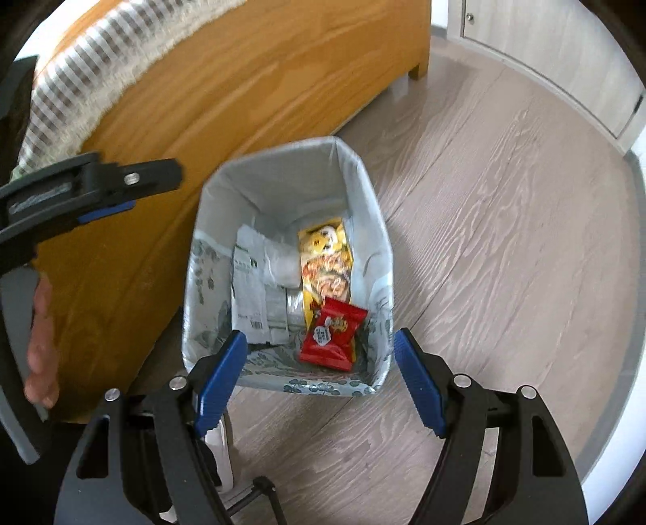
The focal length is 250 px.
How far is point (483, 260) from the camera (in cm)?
39.6
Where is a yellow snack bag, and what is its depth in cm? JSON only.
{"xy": [327, 258], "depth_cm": 41.0}
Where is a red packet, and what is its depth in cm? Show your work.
Position in the image: (332, 332)
Endpoints: (310, 328), (354, 339)
Apparent size = √((354 − 310)² + (339 − 328)²) = 45 px
Real size ≈ 6.5 cm
Depth = focal length × real size / apparent size = 250 × 6.5 / 45 = 36.1 cm
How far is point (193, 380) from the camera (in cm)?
7.9
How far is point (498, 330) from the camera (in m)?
0.352
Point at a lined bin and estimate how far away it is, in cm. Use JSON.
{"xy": [363, 194], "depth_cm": 26.2}
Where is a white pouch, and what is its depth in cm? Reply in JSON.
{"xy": [252, 291], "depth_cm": 36.4}
